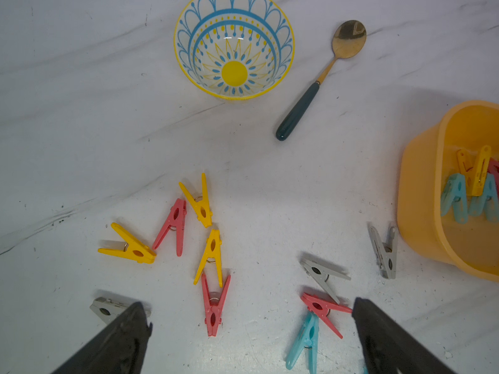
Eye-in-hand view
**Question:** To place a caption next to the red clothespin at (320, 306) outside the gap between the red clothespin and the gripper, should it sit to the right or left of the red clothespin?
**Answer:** right

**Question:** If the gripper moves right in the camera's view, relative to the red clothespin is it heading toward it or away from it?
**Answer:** toward it

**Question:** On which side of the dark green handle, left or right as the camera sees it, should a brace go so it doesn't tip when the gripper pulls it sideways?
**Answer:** left

